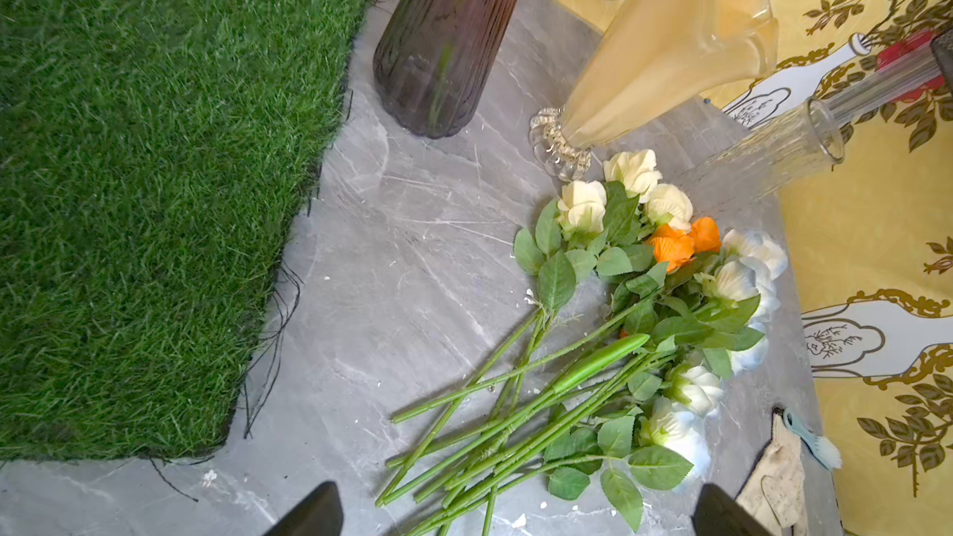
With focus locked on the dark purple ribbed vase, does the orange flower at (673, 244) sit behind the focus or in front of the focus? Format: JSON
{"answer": "behind the focus"}
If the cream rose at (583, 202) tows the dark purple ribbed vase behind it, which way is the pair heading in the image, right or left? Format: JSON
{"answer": "right"}
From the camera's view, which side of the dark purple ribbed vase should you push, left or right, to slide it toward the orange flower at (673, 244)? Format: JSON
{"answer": "left"}
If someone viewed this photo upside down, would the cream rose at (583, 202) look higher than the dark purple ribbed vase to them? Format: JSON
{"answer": "yes"}
